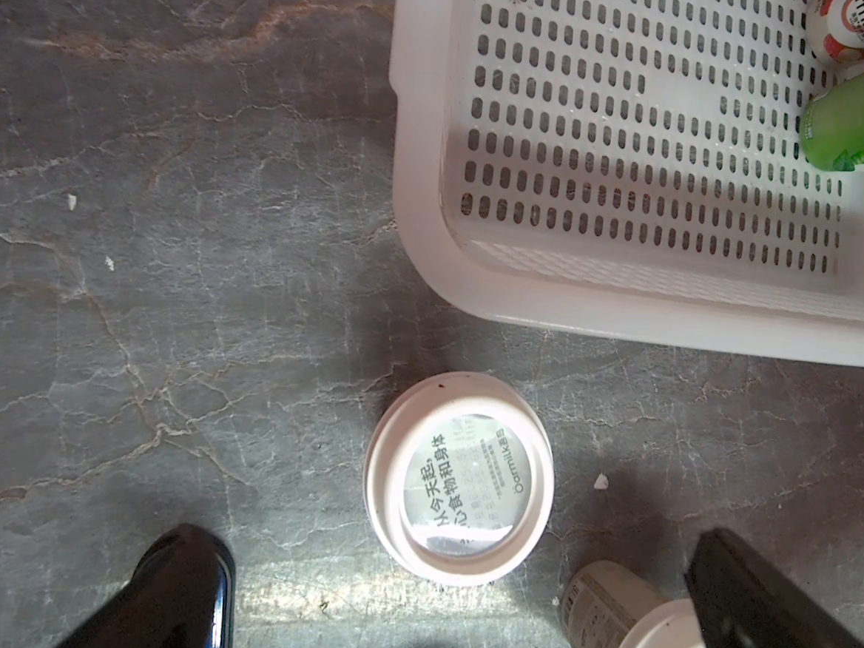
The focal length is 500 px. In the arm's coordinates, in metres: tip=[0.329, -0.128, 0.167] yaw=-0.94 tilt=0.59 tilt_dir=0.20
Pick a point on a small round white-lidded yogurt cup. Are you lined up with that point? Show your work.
Small round white-lidded yogurt cup: at (457, 473)
Going straight down, the gripper lands at: (393, 445)
Gap right in the image: about 0.026 m
Gap up in the image: about -0.014 m
Image right, in the arm's axes = (cos(yaw), sin(yaw)) = (cos(-0.94), sin(-0.94)) = (0.590, -0.808)
Image up, in the arm's axes = (-sin(yaw), cos(yaw)) = (0.808, 0.590)
Move = gap right * image right + gap up * image up = 0.026 * (0.590, -0.808) + (-0.014) * (0.808, 0.590) = (0.004, -0.029) m
Target = tip + move = (0.329, -0.128) + (0.004, -0.029) = (0.333, -0.157) m
Distance to move = sqrt(0.004^2 + (-0.029)^2) = 0.029 m
Lined up (within 0.02 m)? 0.029 >= 0.02, so no
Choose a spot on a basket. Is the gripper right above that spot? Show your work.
Basket: at (615, 201)
Going straight down, the gripper lands at: (393, 445)
Gap right in the image: about 0.137 m
Gap up in the image: about 0.101 m
Image right, in the arm's axes = (cos(yaw), sin(yaw)) = (cos(-0.94), sin(-0.94)) = (0.590, -0.808)
Image up, in the arm's axes = (-sin(yaw), cos(yaw)) = (0.808, 0.590)
Move = gap right * image right + gap up * image up = 0.137 * (0.590, -0.808) + 0.101 * (0.808, 0.590) = (0.162, -0.051) m
Target = tip + move = (0.329, -0.128) + (0.162, -0.051) = (0.491, -0.179) m
Distance to move = sqrt(0.162^2 + (-0.051)^2) = 0.170 m
Lined up (within 0.02 m)? 0.170 >= 0.02, so no
